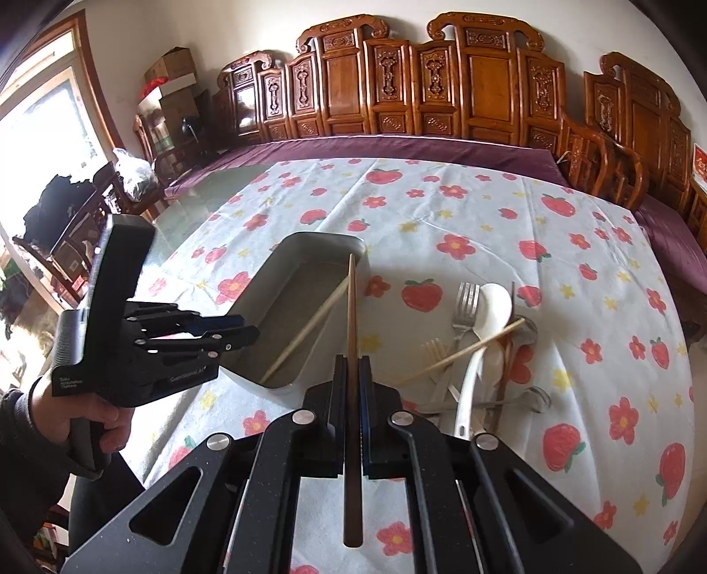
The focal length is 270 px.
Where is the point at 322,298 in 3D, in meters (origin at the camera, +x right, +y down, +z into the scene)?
(-0.037, 0.000, 0.344)

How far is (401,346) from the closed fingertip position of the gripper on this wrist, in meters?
0.163

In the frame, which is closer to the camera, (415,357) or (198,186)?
(415,357)

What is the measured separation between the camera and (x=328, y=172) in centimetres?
61.4

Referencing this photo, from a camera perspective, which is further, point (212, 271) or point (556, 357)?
point (212, 271)

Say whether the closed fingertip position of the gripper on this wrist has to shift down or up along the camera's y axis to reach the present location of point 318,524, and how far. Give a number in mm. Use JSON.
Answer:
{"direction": "down", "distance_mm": 162}

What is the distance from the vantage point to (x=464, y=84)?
818mm

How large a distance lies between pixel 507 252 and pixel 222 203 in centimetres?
65.9

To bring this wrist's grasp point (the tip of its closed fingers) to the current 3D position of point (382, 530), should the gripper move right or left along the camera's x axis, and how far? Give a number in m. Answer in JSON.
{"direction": "right", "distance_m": 0.024}

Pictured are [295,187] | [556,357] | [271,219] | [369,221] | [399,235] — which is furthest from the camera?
[295,187]

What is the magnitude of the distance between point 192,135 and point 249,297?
5.900 feet

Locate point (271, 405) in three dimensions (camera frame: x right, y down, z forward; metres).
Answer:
(-0.084, 0.113, 0.261)

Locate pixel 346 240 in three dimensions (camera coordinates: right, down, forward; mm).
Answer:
(-7, -73, 339)

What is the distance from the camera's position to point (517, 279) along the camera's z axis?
310 millimetres

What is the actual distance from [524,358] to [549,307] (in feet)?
0.287

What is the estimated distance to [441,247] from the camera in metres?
0.371

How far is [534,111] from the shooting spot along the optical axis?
739mm

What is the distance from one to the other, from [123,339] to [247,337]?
0.371 ft

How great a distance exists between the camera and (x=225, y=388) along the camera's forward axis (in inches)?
11.07

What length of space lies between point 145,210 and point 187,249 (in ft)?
4.587

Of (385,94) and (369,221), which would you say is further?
(385,94)

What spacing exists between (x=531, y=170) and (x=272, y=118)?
4.585 ft

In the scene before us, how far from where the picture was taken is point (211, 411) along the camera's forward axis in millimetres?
264

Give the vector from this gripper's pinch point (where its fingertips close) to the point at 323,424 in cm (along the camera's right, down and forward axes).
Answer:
(-1.0, 0.4, -5.0)

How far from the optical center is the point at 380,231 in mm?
419

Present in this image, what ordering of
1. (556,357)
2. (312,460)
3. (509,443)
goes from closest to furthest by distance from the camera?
(312,460), (509,443), (556,357)

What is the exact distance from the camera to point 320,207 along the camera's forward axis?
0.501 meters
